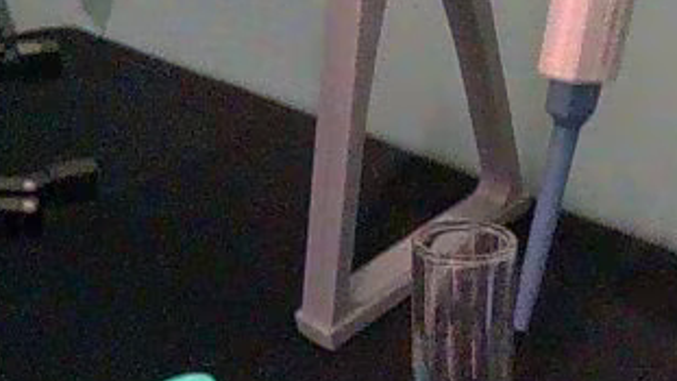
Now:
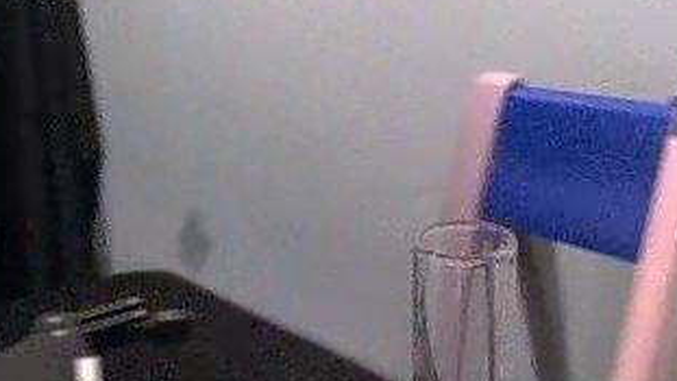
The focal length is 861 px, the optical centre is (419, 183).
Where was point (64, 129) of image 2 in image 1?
out of view
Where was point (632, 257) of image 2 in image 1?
out of view
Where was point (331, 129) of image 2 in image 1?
out of view
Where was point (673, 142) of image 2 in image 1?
out of view
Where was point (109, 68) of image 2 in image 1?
out of view
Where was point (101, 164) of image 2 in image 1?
out of view
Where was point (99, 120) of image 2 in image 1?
out of view
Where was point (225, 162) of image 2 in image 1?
out of view
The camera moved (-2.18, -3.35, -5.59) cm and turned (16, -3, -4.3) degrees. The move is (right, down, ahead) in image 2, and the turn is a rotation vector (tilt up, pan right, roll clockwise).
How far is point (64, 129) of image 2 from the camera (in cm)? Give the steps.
Match in image 1: out of view, so can't triangulate
Estimated depth ≈ 98.4 cm
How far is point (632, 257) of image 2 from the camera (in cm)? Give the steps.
Match in image 1: out of view, so can't triangulate
Estimated depth ≈ 36.4 cm
